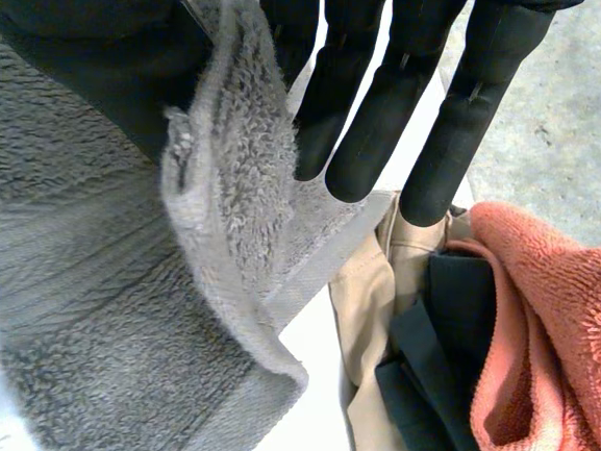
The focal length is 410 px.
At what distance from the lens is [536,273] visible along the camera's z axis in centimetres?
17.5

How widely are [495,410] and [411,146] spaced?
298mm

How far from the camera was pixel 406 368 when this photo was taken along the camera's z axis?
22.0 centimetres

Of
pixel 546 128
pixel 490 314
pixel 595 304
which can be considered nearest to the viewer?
pixel 595 304

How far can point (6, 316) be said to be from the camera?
0.114 m

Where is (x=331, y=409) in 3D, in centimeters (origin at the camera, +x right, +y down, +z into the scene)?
(1.8, 10.4, 23.3)

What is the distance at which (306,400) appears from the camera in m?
0.218

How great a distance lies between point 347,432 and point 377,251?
0.107 meters

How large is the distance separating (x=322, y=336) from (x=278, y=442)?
0.060m

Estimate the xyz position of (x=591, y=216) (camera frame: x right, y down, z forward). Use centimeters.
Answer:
(38.2, -1.2, 53.5)

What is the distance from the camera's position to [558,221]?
0.557 meters

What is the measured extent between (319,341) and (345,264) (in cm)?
4.6

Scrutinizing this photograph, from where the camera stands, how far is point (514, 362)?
0.565ft

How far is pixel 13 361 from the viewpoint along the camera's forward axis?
0.116 metres

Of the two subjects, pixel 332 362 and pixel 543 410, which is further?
pixel 332 362

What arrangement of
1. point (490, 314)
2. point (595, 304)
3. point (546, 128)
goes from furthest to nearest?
point (546, 128) > point (490, 314) > point (595, 304)

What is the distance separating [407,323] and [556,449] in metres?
0.087

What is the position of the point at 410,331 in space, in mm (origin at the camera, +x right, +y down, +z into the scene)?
(59, 57, 222)

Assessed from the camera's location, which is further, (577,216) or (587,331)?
(577,216)

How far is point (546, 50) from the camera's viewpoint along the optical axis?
50.1 cm

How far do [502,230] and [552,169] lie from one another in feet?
1.295

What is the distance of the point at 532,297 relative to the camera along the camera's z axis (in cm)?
17.4

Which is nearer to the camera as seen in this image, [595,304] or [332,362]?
[595,304]
